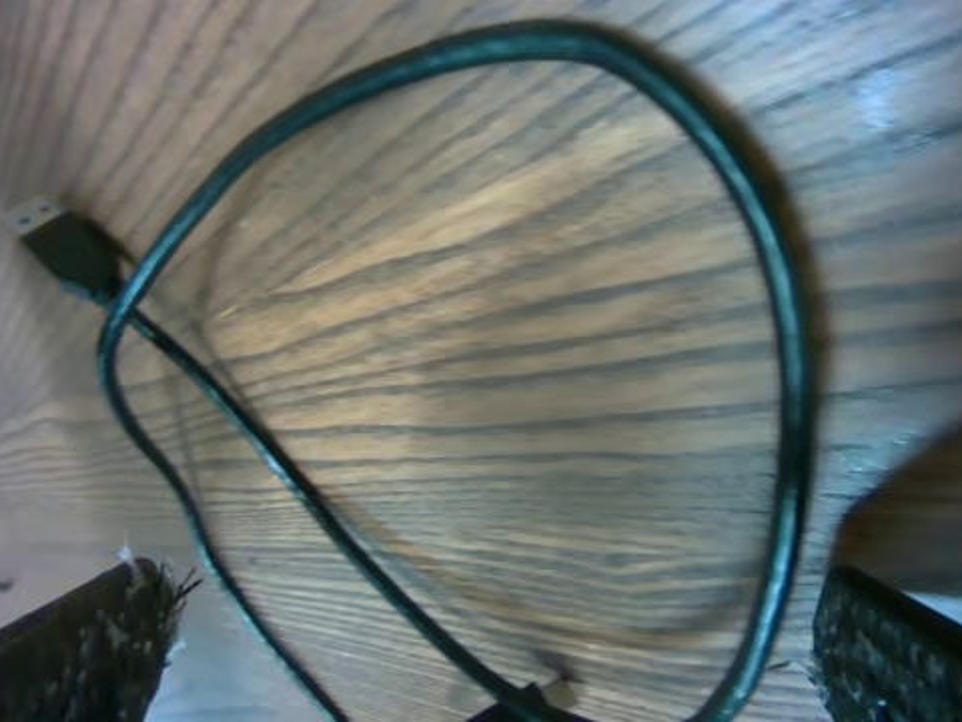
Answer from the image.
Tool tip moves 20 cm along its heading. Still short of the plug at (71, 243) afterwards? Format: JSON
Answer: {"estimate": false}
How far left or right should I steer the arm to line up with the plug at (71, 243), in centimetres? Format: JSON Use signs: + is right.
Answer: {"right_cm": -12.0}
